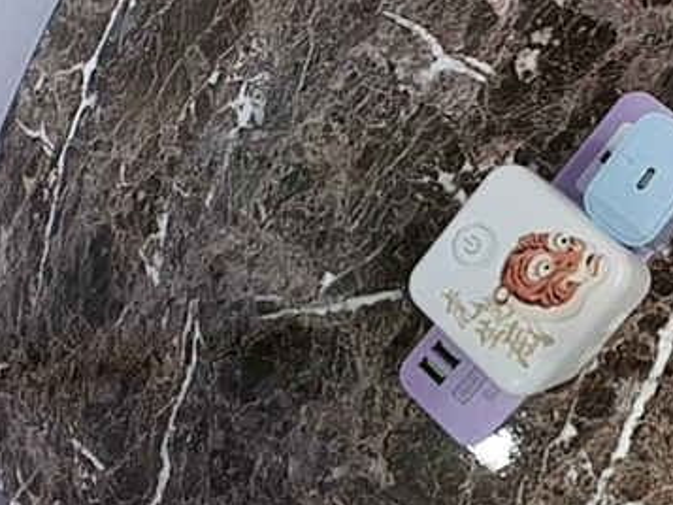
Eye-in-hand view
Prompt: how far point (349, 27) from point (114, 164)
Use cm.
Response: 18.9 cm

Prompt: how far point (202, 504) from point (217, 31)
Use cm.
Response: 28.6 cm

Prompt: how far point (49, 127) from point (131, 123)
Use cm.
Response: 10.0 cm

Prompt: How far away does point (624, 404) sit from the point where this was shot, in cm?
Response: 25.1 cm

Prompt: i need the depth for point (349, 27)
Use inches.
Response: 13.0 in

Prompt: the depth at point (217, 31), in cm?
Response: 37.7 cm

